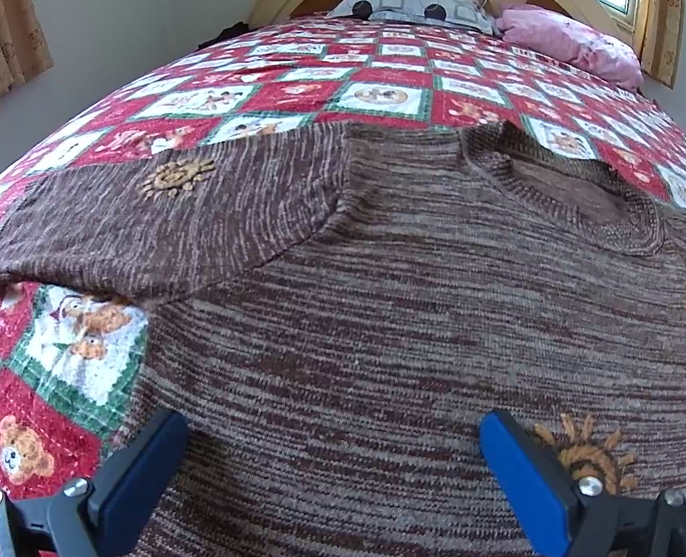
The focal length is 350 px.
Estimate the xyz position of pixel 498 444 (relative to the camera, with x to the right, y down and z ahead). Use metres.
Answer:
(0.046, 0.047, 0.087)

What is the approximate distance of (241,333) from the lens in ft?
0.41

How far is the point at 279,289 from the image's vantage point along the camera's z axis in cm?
14.1

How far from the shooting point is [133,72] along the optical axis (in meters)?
1.19

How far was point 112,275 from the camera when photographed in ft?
0.46

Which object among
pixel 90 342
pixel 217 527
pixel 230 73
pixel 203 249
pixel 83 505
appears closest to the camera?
pixel 83 505

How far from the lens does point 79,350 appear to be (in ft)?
0.40

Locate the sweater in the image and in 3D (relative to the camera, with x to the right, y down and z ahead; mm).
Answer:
[398,334], at (21, 20, 127)

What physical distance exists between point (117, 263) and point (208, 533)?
0.13 metres

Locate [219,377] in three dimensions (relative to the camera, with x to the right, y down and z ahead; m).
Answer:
(-0.043, 0.034, 0.112)

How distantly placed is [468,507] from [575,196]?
0.723ft

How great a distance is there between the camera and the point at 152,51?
1257mm

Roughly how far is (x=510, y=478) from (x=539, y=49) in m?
1.31

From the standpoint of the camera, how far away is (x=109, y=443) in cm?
9.4

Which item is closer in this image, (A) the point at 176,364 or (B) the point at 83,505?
(B) the point at 83,505

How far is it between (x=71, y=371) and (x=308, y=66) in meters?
0.46

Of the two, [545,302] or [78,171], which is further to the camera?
[78,171]

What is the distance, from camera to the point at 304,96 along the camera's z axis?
317 mm
